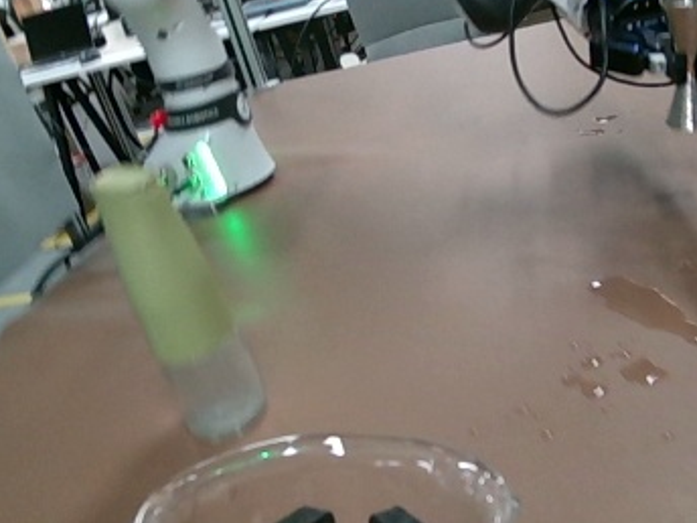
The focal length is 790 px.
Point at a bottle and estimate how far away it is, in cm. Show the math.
Location: (169, 278)
Edge pixels: (117, 164), (237, 432)
Span in the image = sqrt((237 - 117)**2 + (432 - 164)**2) = 294 px
True span ~ 24.4 cm
Distance = focal length * true span / span in the image = 790 * 24.4 / 294 = 65.6 cm
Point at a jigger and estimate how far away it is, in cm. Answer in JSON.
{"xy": [691, 9], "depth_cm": 70.9}
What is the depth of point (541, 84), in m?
1.319
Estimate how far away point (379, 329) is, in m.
0.757
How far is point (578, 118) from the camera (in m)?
1.137
